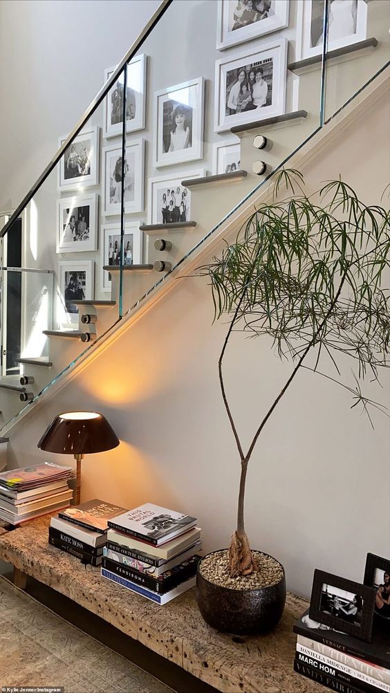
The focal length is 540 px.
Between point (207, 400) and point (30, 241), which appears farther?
point (30, 241)

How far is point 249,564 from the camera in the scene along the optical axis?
1.74 metres

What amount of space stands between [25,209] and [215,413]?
149 cm

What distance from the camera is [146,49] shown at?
221 cm

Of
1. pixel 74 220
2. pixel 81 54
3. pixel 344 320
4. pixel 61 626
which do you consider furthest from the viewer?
pixel 81 54

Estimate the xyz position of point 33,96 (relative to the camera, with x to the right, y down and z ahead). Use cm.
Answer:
(-119, -184, 399)

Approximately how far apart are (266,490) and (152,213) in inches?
46.8

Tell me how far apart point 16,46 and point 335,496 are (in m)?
4.03

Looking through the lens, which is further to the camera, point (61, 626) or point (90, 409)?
point (90, 409)

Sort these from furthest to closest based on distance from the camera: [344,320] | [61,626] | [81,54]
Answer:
[81,54] → [61,626] → [344,320]

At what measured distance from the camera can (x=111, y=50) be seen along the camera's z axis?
3459 mm

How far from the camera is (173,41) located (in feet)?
6.69

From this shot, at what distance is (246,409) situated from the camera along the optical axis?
2.14m

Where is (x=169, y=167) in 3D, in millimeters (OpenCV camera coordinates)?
(-98, -698, 2113)

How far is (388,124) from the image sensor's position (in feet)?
5.82

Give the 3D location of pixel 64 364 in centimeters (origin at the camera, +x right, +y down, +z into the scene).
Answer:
(-64, 9, 268)

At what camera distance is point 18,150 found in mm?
4051

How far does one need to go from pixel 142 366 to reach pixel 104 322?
0.86 feet

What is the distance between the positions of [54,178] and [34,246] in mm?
354

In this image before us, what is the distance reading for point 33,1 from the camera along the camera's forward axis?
400 centimetres

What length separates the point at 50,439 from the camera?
235 cm

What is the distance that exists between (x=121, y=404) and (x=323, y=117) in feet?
4.97

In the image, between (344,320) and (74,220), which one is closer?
(344,320)
